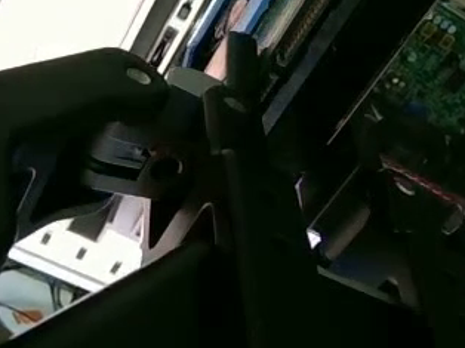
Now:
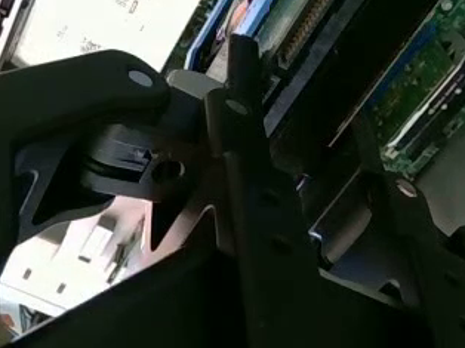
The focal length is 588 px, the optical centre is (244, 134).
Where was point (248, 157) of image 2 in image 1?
on the gripper
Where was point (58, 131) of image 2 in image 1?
on the gripper
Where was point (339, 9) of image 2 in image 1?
moved
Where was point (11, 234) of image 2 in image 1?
on the gripper
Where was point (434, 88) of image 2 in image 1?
out of view
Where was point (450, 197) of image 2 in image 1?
out of view
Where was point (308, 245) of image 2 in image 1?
on the gripper
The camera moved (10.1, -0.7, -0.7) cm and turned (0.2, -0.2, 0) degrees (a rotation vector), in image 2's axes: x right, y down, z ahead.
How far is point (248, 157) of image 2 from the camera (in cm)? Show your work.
In image 1: it moves with the camera, so can't triangulate
Depth by eye ≈ 10.0 cm
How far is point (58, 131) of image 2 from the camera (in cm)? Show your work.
In image 1: it moves with the camera, so can't triangulate
Depth by eye ≈ 9.1 cm
